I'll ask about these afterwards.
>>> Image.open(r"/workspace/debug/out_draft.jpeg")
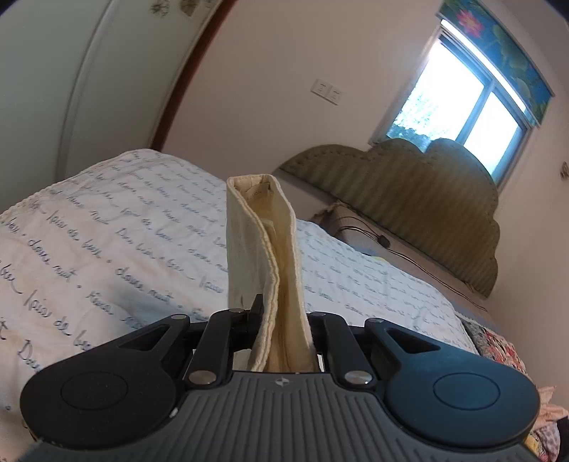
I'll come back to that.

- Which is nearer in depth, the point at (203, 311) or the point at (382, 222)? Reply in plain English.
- The point at (203, 311) is nearer.
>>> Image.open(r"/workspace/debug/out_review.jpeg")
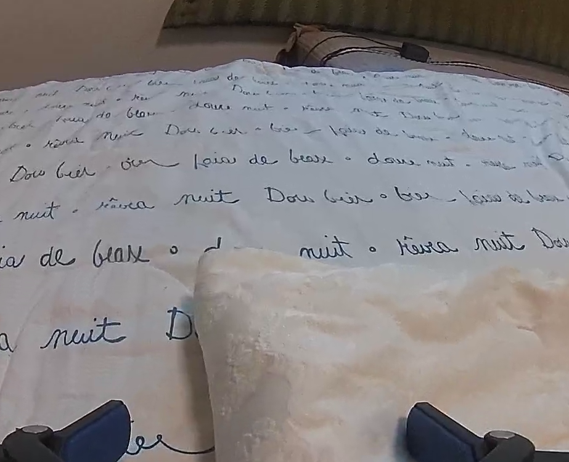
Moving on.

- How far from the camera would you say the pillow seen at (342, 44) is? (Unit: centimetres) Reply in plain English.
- 112.8 cm or so.
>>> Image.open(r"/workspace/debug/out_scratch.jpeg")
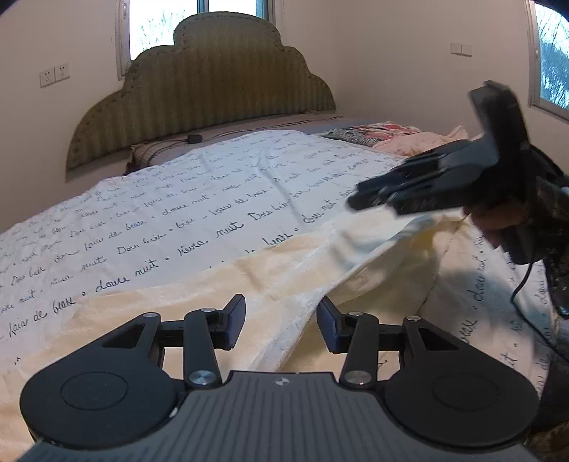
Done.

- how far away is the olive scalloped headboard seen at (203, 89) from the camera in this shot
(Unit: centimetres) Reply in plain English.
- I'd say 134.2 cm.
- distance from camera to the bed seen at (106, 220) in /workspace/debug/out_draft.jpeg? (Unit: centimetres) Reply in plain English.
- About 38.4 cm from the camera.
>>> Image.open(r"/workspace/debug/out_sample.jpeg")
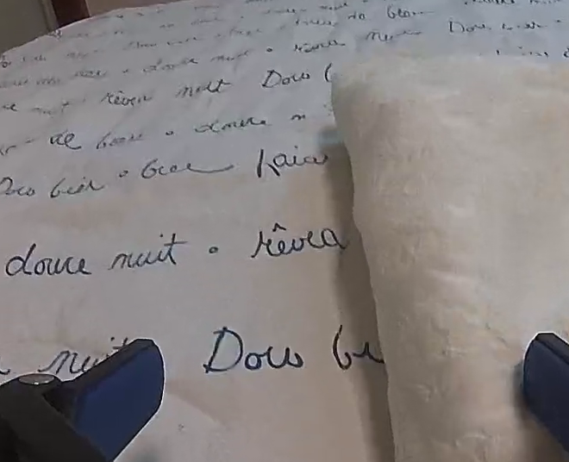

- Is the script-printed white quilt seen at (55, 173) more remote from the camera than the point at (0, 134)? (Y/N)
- N
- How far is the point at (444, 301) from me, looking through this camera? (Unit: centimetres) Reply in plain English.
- It's about 16.1 cm away.
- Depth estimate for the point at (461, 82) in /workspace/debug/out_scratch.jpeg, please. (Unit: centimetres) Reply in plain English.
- I'd estimate 126.5 cm.
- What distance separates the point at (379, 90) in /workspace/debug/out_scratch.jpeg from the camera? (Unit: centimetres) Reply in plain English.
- It's 178.8 cm away.
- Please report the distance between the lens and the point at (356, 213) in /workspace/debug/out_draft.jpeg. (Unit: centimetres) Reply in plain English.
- Roughly 151.6 cm from the viewpoint.
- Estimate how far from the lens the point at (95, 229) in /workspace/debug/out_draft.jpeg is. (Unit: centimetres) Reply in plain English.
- Looks like 35.4 cm.
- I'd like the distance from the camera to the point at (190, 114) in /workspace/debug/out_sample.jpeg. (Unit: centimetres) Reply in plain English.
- The depth is 41.3 cm.
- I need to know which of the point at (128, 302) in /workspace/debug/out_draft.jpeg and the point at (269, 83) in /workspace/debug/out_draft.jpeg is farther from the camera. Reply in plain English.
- The point at (269, 83) in /workspace/debug/out_draft.jpeg is further away.
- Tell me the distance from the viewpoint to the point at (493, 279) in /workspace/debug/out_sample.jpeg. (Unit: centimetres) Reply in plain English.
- Maybe 16.7 cm.
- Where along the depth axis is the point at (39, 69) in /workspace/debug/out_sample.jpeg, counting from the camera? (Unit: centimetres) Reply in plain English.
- The point at (39, 69) in /workspace/debug/out_sample.jpeg sits about 56.0 cm away.
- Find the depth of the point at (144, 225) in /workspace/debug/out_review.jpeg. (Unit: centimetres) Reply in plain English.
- Its depth is about 30.0 cm.
